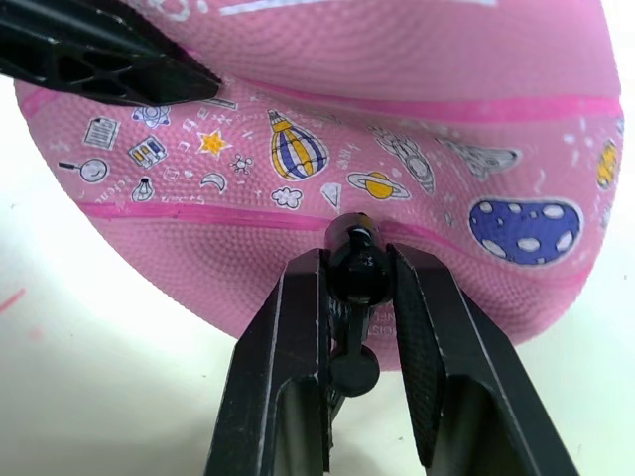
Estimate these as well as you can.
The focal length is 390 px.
Prompt: Quick one: the point at (575, 183) nearer the lens than the point at (155, 371)?
Response: yes

Prompt: The point at (597, 92) — depth?
Response: Maybe 0.067 m.

Prompt: The point at (86, 79) vs the point at (501, 95), which is nearer the lens?
Response: The nearer one is the point at (501, 95).

Prompt: Range to the point at (582, 127)?
Response: I'd estimate 0.068 m.

Prompt: What depth would a depth sensor at the camera report for the point at (518, 167)?
Response: 0.070 m or so.

Prompt: Estimate the real-world distance between the point at (86, 79) and the point at (575, 183).
Response: Just about 0.110 m.

